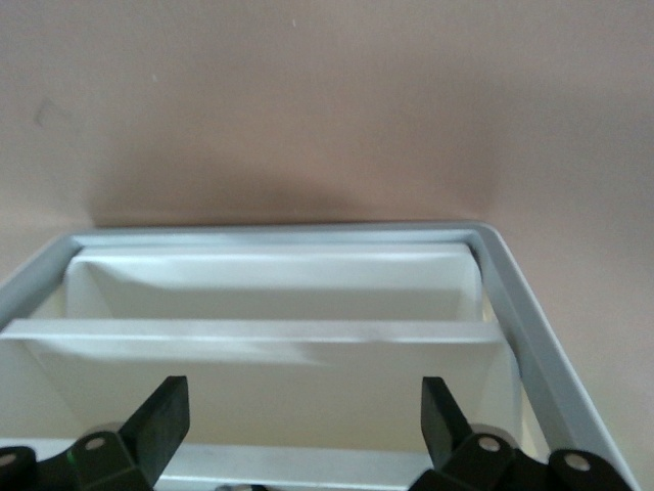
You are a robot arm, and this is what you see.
- In this picture, how far from the camera is the grey-rimmed white drawer at (531, 327)?
- Approximately 17.5 cm
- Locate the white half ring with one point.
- Not found
